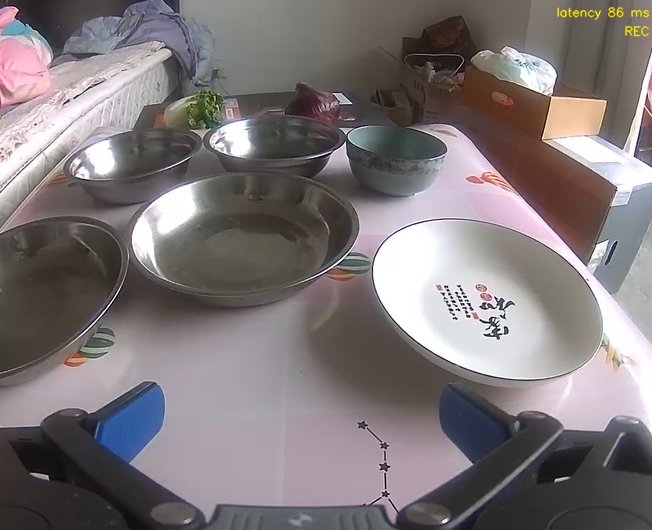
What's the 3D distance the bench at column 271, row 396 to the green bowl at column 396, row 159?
273 mm.
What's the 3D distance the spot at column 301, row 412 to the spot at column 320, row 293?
110 mm.
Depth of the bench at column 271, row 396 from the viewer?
255 mm.
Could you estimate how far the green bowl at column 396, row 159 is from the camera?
426 mm.
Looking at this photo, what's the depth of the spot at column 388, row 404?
254 mm.
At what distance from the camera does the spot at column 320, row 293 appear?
336 mm.
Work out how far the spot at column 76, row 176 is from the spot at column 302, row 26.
1668 mm.
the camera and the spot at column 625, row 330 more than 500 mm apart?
No.
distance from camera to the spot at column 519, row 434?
77 mm.
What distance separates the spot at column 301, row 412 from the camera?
247 mm.
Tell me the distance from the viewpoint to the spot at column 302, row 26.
1763 mm.
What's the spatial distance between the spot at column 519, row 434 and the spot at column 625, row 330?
334 mm.
